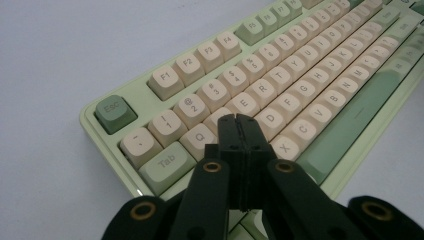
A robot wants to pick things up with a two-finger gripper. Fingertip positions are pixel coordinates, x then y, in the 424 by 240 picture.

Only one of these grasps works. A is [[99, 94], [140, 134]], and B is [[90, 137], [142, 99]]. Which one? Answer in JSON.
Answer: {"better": "B", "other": "blocked"}

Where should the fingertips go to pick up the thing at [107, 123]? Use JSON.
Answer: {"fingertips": [[81, 139], [145, 94]]}

